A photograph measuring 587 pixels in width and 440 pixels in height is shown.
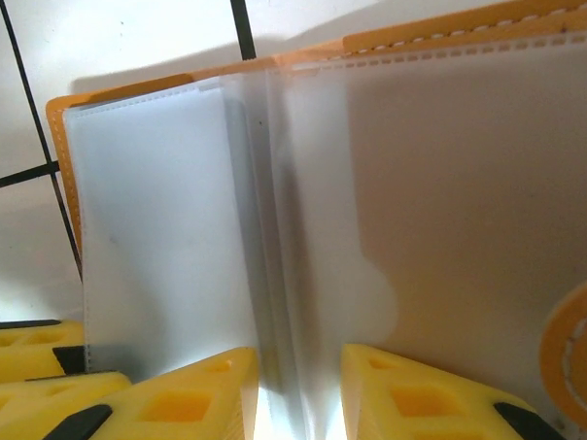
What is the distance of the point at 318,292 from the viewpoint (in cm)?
8.5

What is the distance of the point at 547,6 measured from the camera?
0.06 m

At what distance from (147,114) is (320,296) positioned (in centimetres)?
6.0

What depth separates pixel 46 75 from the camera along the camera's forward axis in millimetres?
132

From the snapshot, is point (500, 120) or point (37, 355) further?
point (37, 355)

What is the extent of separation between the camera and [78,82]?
124 mm

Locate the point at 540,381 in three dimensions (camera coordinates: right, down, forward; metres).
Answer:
(0.044, 0.029, 0.068)

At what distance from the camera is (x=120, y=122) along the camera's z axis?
97 millimetres

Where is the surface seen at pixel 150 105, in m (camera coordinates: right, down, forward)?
(-0.034, -0.027, 0.092)

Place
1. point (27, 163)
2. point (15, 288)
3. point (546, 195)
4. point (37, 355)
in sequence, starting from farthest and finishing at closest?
point (15, 288) → point (27, 163) → point (37, 355) → point (546, 195)

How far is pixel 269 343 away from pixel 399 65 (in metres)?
0.07

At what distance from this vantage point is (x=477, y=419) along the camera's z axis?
0.06 m

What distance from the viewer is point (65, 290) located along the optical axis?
16.2cm

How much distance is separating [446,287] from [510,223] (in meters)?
0.02

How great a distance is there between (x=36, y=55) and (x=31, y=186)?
0.05m

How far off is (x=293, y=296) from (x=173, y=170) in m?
0.04

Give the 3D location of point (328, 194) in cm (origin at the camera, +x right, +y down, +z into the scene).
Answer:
(0.7, -0.5, 7.8)

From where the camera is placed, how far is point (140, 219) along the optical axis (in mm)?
101

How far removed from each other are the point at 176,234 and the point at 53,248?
0.09 metres

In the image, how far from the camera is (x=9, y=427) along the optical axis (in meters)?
0.07

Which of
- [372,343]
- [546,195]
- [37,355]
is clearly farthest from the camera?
[37,355]

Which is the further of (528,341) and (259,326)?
(259,326)

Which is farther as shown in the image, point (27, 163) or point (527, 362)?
point (27, 163)
